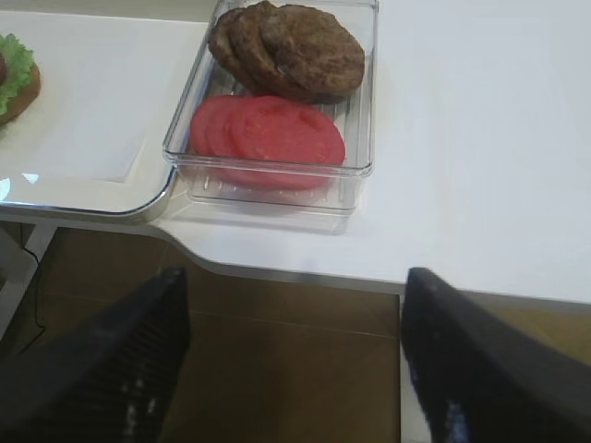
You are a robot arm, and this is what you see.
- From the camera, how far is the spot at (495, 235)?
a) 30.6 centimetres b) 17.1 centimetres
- a
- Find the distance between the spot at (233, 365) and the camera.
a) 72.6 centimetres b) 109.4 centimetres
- b
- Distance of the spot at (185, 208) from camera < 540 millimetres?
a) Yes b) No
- a
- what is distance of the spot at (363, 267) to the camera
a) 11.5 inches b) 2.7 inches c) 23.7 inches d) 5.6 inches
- a
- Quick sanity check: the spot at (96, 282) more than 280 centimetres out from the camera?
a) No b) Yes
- a
